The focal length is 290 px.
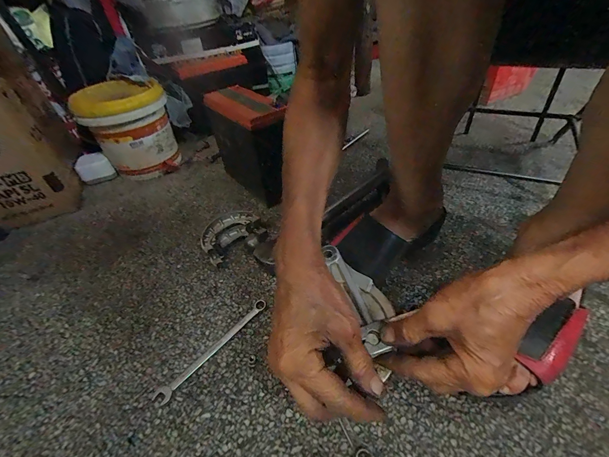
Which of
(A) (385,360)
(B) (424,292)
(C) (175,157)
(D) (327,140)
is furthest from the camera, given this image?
(C) (175,157)

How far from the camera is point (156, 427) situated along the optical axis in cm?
29.3

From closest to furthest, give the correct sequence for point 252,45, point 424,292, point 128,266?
1. point 424,292
2. point 128,266
3. point 252,45

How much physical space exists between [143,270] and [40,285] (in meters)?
0.161

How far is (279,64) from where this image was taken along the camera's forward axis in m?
0.941

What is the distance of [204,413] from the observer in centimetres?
29.9

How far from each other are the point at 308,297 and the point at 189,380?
0.211 metres

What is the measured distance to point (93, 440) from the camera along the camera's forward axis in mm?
291

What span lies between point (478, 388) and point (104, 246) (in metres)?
0.571

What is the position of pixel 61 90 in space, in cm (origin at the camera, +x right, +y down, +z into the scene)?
(-58.6, -33.3, 69.2)

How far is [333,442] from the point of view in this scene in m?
0.269

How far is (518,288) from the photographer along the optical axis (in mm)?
192

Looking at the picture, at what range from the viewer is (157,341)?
0.365 m

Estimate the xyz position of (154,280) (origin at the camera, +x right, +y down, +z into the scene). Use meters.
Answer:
(-0.231, 0.080, 0.441)

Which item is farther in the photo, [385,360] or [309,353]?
[385,360]

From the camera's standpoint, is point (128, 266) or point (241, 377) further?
point (128, 266)

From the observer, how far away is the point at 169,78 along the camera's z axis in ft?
2.387

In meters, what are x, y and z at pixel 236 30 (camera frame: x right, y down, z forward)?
(-0.198, -0.577, 0.834)

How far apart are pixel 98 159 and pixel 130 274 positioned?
0.397 metres

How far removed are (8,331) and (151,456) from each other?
30.0 centimetres

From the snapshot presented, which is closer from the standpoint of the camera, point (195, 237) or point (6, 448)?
point (6, 448)

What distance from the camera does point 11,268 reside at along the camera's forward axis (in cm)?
49.1

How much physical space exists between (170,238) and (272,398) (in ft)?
1.099
